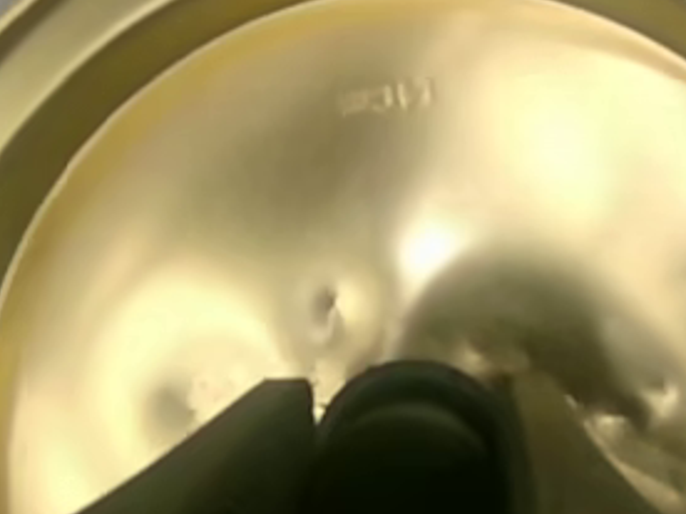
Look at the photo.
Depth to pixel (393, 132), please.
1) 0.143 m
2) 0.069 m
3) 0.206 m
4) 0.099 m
1) 0.143 m
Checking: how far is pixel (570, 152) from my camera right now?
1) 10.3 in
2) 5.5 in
2) 5.5 in
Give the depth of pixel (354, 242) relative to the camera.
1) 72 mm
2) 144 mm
2) 144 mm
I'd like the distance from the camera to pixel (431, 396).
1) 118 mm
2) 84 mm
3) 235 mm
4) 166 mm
1) 118 mm
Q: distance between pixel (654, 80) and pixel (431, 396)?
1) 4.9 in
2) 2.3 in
2) 2.3 in
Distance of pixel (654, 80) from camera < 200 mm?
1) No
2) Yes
2) Yes
